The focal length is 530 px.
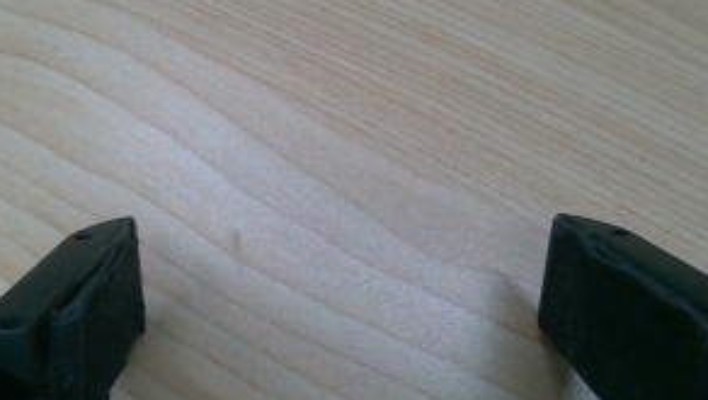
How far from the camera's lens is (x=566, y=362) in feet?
0.348

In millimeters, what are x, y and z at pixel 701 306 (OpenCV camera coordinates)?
(41, 13, 66)

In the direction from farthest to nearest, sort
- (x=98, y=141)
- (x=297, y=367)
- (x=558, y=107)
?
1. (x=558, y=107)
2. (x=98, y=141)
3. (x=297, y=367)

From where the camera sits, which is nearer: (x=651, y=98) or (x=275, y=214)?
(x=275, y=214)

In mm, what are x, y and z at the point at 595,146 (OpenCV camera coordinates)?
(58, -13, 135)

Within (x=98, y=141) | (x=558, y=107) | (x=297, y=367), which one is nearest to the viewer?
(x=297, y=367)

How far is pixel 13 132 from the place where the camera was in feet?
0.387

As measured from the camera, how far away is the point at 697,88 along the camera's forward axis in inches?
5.86

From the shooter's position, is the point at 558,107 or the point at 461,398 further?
the point at 558,107

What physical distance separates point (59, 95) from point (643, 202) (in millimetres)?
142

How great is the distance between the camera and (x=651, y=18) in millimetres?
161

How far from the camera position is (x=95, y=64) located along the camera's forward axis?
131 mm

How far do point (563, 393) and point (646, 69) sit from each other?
0.094m

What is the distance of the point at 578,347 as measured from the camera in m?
0.086

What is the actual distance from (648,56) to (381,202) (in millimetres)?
90

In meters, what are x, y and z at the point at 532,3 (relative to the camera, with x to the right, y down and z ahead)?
(0.051, -0.057, 0.160)

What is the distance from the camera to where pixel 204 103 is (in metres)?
0.128

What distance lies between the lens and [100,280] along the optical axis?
70 millimetres

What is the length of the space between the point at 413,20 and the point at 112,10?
84mm

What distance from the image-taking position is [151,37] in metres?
0.138

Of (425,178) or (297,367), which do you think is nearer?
(297,367)

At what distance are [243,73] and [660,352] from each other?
0.106m
